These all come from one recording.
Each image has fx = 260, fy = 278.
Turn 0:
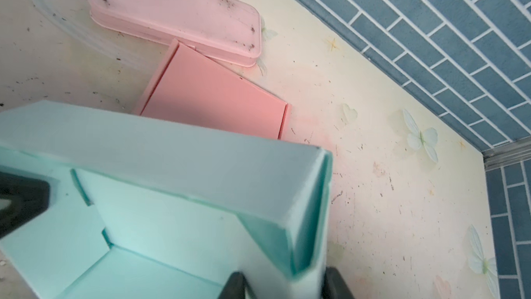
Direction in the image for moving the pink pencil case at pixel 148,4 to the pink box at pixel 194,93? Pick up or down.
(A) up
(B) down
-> (B) down
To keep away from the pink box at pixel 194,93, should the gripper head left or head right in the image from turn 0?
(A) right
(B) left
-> (A) right
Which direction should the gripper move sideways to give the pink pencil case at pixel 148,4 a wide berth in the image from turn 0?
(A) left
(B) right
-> (B) right
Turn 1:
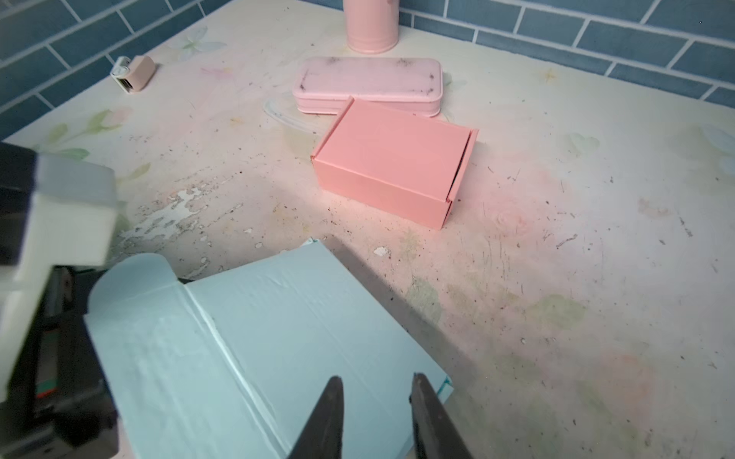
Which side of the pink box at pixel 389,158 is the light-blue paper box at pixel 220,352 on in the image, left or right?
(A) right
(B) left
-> (B) left
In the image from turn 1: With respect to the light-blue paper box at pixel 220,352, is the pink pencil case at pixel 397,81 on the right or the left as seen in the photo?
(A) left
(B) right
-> (B) right
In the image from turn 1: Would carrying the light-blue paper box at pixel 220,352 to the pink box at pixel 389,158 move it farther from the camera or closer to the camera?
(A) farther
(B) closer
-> (A) farther
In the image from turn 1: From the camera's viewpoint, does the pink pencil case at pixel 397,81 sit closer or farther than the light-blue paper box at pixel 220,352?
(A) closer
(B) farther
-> (B) farther
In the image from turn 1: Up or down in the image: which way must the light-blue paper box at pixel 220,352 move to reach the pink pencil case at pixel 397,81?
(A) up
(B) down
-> (A) up
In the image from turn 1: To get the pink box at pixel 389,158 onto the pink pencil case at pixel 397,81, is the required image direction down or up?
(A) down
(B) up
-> (B) up
